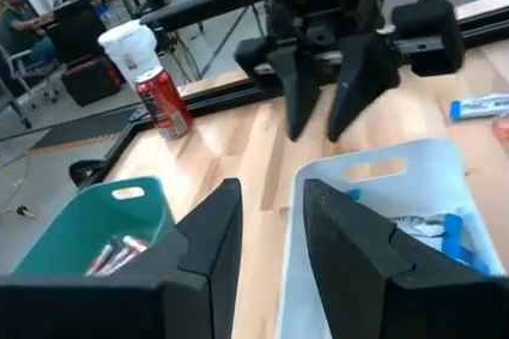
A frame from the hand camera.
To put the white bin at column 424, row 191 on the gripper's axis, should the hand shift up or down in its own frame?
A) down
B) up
A) down
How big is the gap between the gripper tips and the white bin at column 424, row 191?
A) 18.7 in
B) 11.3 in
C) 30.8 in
B) 11.3 in
